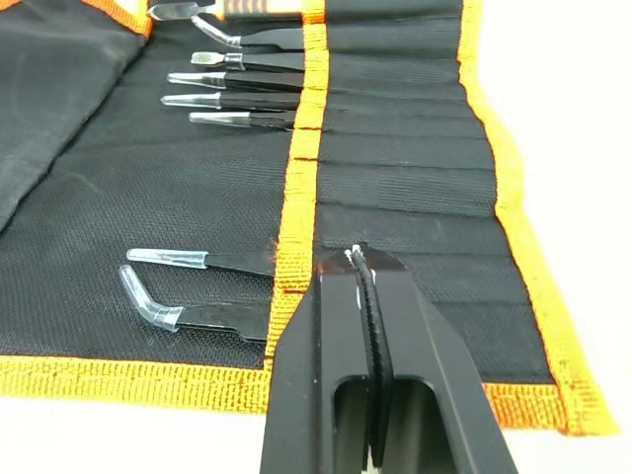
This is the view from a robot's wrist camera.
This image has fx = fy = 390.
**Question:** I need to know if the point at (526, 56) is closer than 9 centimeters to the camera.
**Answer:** no

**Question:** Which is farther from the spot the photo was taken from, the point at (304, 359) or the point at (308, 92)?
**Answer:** the point at (308, 92)

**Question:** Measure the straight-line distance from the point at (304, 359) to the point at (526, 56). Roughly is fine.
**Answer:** 19 centimeters

